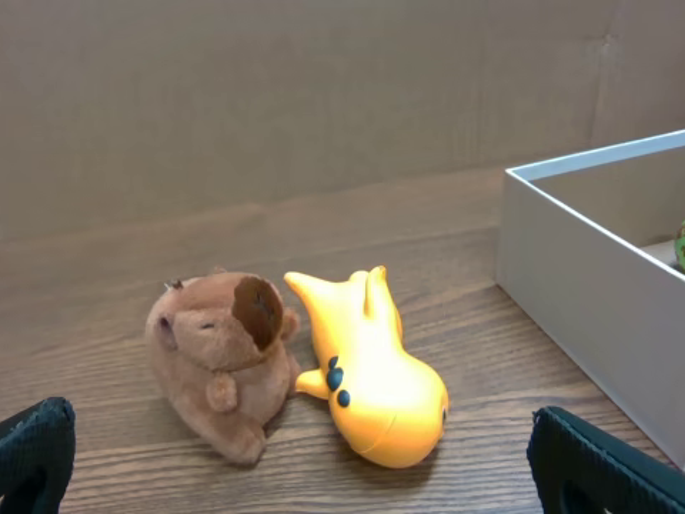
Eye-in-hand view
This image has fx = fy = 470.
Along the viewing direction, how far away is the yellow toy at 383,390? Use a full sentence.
The distance between the lens and the yellow toy at 383,390 is 0.236 m.
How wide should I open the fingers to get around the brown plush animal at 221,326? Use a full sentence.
The estimated width of the brown plush animal at 221,326 is 0.098 m.
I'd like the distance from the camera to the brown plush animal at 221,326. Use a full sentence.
From the lens, the brown plush animal at 221,326 is about 0.245 m away.
